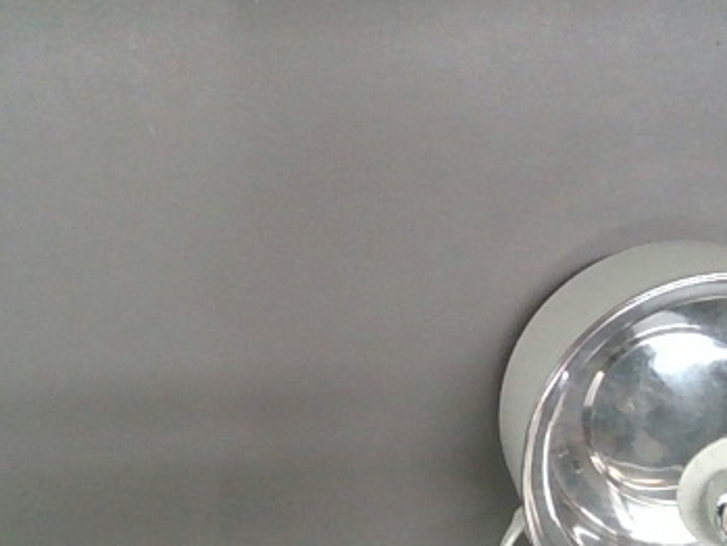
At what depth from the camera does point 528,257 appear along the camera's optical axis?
592 mm

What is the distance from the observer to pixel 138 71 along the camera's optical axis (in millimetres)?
586

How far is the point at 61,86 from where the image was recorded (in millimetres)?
591

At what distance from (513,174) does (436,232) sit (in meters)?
0.069

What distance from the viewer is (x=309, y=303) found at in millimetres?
606

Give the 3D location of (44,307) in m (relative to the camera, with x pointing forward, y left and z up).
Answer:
(0.619, 0.242, -0.027)

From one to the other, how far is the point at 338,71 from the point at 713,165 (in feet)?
0.905

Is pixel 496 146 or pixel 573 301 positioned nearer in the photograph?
pixel 573 301

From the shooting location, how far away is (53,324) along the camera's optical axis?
0.621 metres

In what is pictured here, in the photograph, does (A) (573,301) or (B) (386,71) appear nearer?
(A) (573,301)

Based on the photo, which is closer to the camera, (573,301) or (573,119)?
(573,301)

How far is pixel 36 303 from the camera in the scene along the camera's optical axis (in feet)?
2.031

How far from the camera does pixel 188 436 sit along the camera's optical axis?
0.630 metres

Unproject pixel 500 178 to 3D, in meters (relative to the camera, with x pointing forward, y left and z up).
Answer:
(0.584, -0.099, 0.068)

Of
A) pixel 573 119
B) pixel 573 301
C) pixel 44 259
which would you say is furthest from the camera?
pixel 44 259

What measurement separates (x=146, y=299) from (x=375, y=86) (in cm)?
23.2

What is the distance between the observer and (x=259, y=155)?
591 millimetres

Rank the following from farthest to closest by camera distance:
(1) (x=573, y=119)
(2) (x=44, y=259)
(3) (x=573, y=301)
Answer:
(2) (x=44, y=259) > (1) (x=573, y=119) > (3) (x=573, y=301)

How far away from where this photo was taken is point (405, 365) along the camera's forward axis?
2.003ft

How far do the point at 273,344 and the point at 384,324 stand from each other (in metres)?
0.085

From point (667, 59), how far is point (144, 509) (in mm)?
522

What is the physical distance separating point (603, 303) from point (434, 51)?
0.707 ft

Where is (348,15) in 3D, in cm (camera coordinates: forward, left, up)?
(57.2, 1.0, 17.8)
